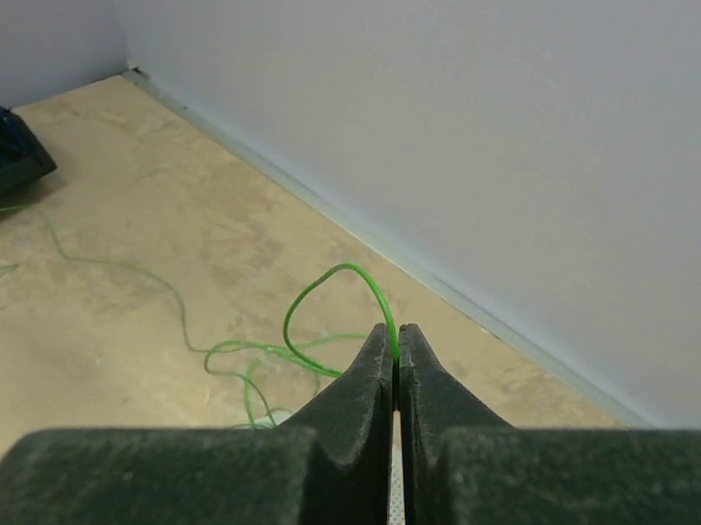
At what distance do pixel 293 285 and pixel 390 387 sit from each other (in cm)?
55.5

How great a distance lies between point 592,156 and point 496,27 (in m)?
0.149

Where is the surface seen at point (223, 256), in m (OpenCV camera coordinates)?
(-0.152, -0.007, 0.666)

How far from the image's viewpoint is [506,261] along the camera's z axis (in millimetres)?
621

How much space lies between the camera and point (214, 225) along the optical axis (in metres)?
0.700

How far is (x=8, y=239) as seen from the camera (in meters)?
0.644

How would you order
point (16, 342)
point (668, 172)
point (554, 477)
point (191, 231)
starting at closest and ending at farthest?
point (554, 477), point (668, 172), point (16, 342), point (191, 231)

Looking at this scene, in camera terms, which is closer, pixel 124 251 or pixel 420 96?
pixel 420 96

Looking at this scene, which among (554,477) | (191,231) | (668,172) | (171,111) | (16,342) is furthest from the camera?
(171,111)

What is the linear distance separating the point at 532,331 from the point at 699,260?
0.219m

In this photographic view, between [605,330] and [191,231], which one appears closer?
[605,330]

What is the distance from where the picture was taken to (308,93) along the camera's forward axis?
0.695 metres

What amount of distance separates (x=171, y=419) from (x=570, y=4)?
516 millimetres

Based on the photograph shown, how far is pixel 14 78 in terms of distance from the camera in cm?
82.4

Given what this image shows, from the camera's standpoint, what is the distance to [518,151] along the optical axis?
21.18 inches

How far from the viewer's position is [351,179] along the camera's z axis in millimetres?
725

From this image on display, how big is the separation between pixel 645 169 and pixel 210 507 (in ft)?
1.699

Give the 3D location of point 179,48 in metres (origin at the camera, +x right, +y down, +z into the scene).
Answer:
(-0.249, -0.314, 0.825)

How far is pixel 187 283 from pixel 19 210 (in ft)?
0.747

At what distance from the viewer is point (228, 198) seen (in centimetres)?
73.6

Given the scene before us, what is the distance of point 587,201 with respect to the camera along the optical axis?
20.24 inches

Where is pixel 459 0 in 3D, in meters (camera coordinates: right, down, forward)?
(0.102, -0.245, 0.501)

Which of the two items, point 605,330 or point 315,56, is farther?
point 315,56
